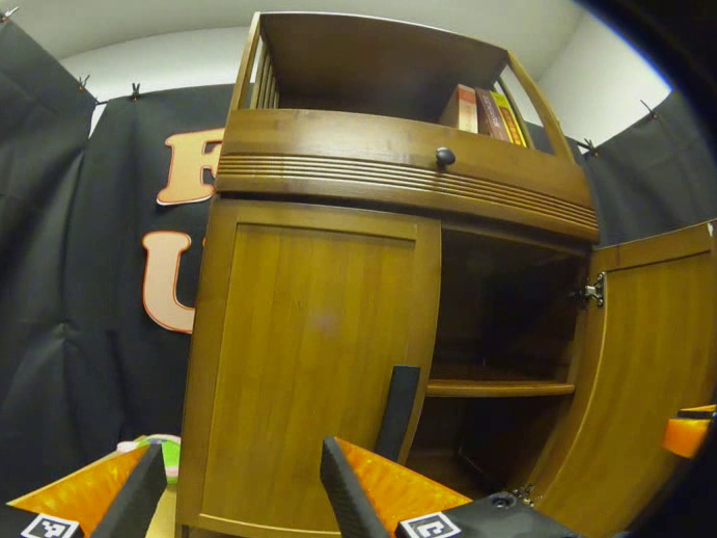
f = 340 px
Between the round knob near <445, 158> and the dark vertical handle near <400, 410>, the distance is 0.337 m.
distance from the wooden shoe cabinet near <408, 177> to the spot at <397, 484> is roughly 0.375 m
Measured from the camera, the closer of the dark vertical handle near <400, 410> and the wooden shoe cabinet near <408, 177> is the dark vertical handle.
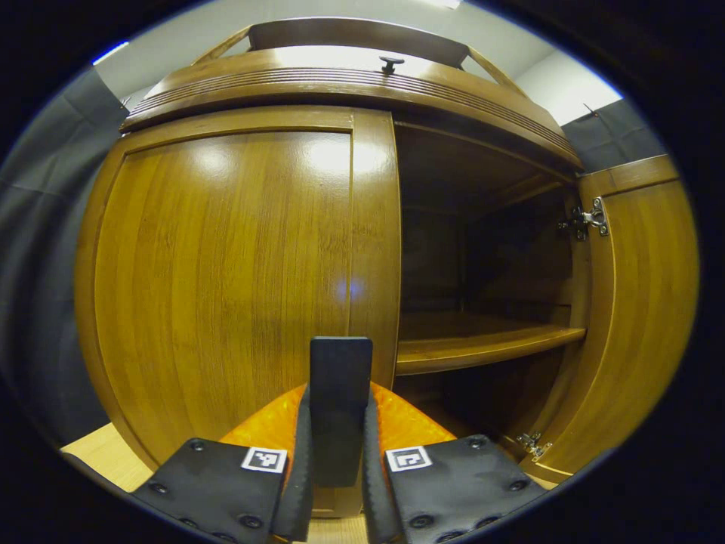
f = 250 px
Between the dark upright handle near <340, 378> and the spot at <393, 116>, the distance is 0.218 m.
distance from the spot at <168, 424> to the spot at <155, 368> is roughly 0.065 m
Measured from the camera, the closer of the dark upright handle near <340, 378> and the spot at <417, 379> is the dark upright handle near <340, 378>.
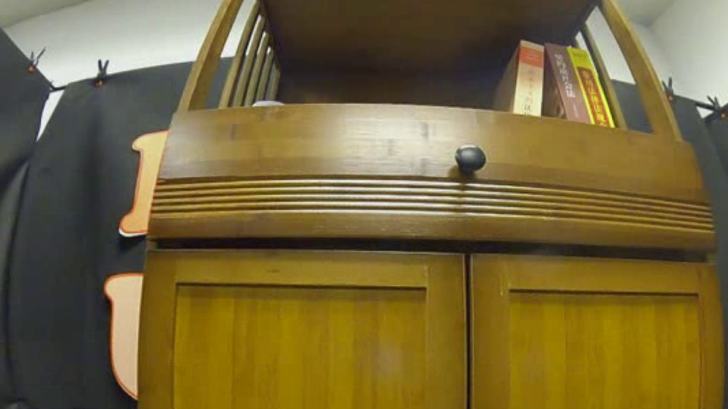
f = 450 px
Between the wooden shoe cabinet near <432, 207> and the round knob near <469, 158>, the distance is 0.059 m.
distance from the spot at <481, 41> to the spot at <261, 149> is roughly 0.596 m
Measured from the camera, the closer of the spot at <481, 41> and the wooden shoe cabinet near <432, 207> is the wooden shoe cabinet near <432, 207>.
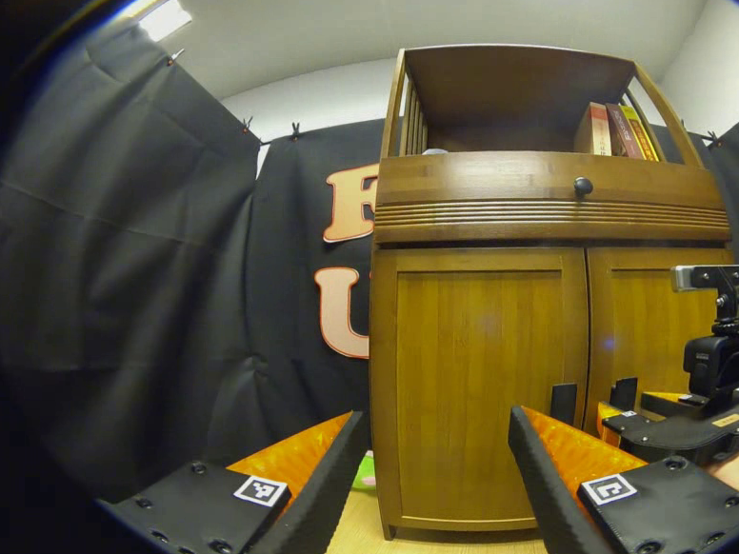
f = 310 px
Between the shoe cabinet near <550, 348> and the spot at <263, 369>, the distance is 0.945 m.
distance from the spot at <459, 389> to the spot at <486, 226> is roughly 0.238 m
